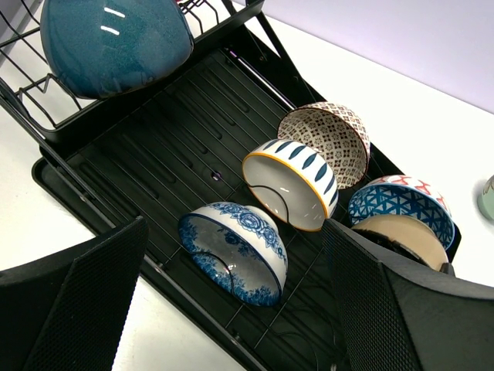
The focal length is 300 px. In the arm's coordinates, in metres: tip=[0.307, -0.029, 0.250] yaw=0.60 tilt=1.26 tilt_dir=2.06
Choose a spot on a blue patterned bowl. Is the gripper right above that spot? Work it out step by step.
Blue patterned bowl: at (237, 233)
Going straight down, the gripper lands at: (181, 266)
Gap right in the image ~ 0.026 m
Gap up in the image ~ 0.014 m
Image right, in the arm's axes = (cos(yaw), sin(yaw)) = (cos(0.60), sin(0.60)) = (0.825, 0.565)
Image up, in the arm's axes = (-sin(yaw), cos(yaw)) = (-0.565, 0.825)
Move = gap right * image right + gap up * image up = 0.026 * (0.825, 0.565) + 0.014 * (-0.565, 0.825) = (0.014, 0.026) m
Target = tip + move = (0.307, -0.029) + (0.014, 0.026) = (0.321, -0.003) m
Distance to move = sqrt(0.014**2 + 0.026**2) = 0.030 m
Lined up (within 0.02 m)? 0.030 >= 0.02, so no
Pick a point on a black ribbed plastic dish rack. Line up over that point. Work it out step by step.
Black ribbed plastic dish rack: at (155, 152)
Going straight down, the gripper lands at: (181, 266)
Gap right in the image ~ -0.044 m
Gap up in the image ~ 0.134 m
Image right, in the arm's axes = (cos(yaw), sin(yaw)) = (cos(0.60), sin(0.60)) = (0.825, 0.565)
Image up, in the arm's axes = (-sin(yaw), cos(yaw)) = (-0.565, 0.825)
Move = gap right * image right + gap up * image up = -0.044 * (0.825, 0.565) + 0.134 * (-0.565, 0.825) = (-0.112, 0.086) m
Target = tip + move = (0.307, -0.029) + (-0.112, 0.086) = (0.195, 0.057) m
Distance to move = sqrt((-0.112)**2 + 0.086**2) = 0.141 m
Already lined up (within 0.02 m)? 0.141 >= 0.02, so no
